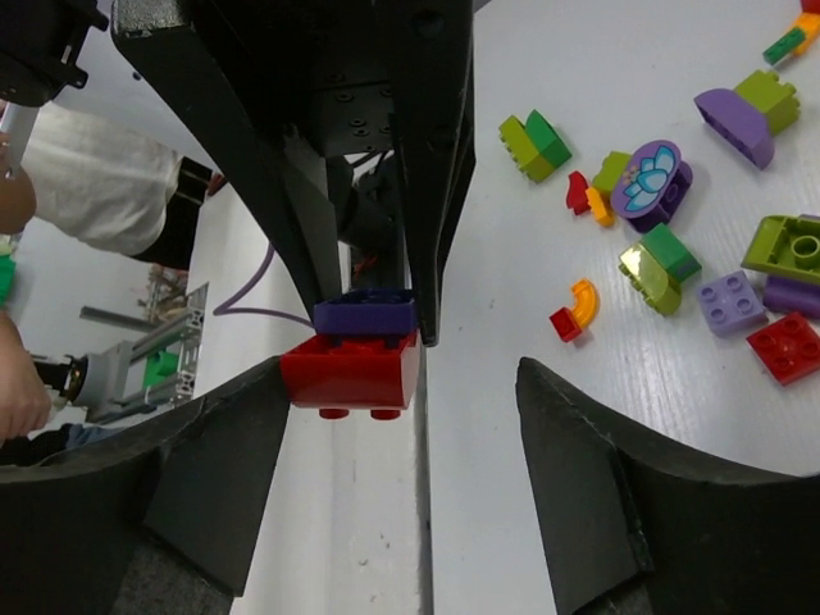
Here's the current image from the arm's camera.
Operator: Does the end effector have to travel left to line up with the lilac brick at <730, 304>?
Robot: nope
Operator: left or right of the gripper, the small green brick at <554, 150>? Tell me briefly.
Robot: Right, no doubt.
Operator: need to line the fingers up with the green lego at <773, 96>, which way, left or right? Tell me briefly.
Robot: I'd say right.
